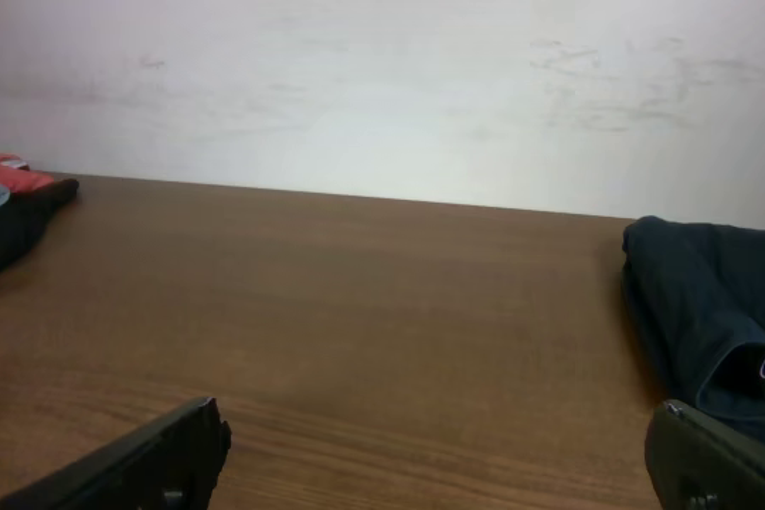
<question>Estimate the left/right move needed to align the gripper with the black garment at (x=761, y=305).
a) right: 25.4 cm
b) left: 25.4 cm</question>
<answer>a</answer>
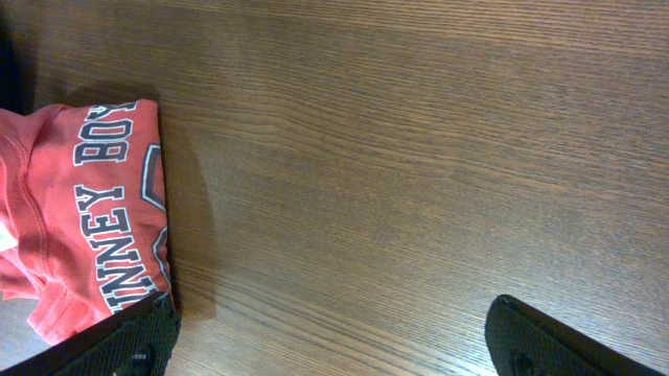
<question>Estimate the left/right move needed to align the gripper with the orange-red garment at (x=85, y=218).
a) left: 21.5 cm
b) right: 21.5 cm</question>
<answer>a</answer>
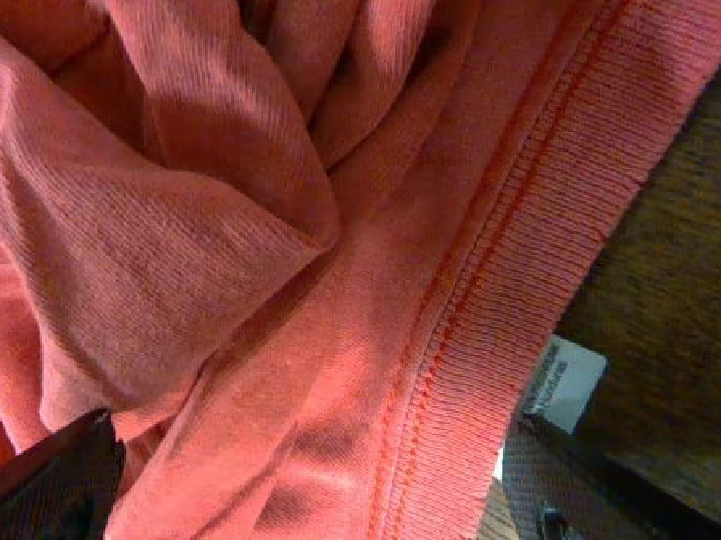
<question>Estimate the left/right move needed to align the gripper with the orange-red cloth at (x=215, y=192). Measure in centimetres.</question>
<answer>Left: 1.4 cm</answer>
